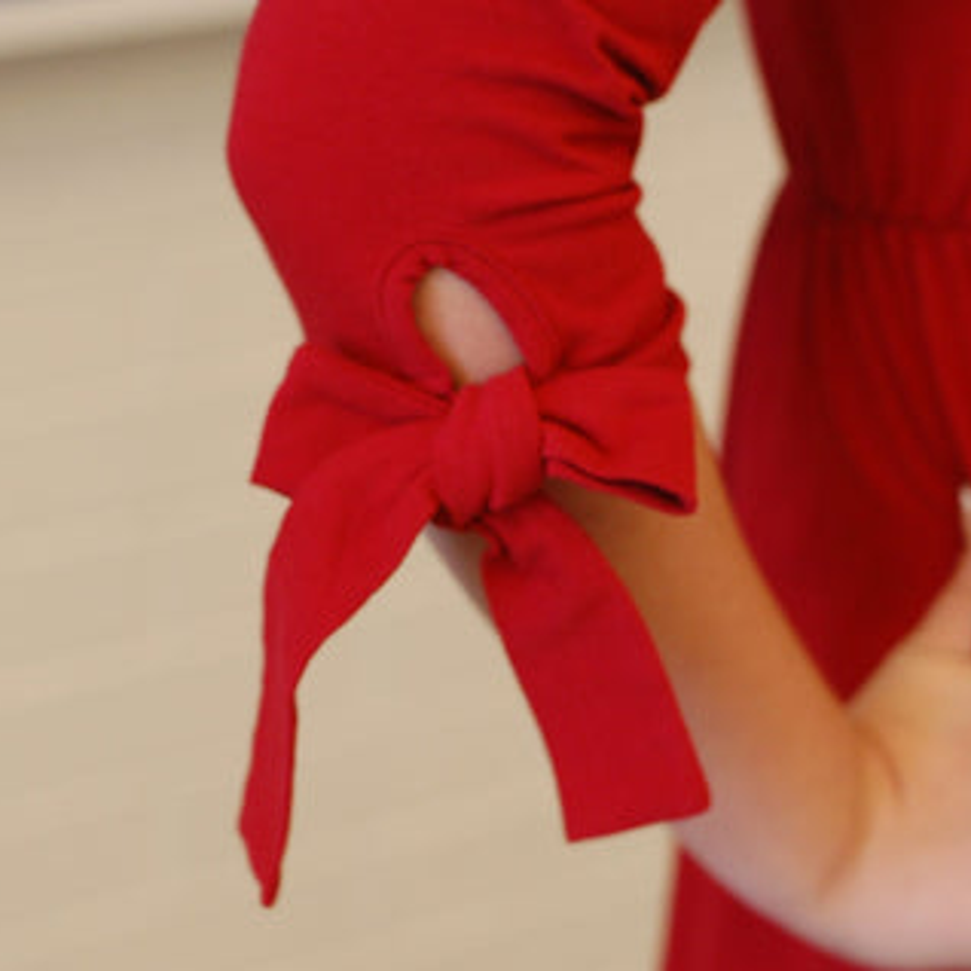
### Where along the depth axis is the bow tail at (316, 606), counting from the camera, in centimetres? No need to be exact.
approximately 77 cm

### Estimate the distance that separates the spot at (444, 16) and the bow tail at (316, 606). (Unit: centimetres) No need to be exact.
approximately 17 cm

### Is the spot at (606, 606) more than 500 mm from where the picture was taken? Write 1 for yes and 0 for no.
1

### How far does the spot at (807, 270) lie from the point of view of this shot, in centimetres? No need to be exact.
approximately 98 cm

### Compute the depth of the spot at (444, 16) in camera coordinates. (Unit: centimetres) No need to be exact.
approximately 74 cm

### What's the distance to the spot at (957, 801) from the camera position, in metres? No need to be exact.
approximately 0.89 m

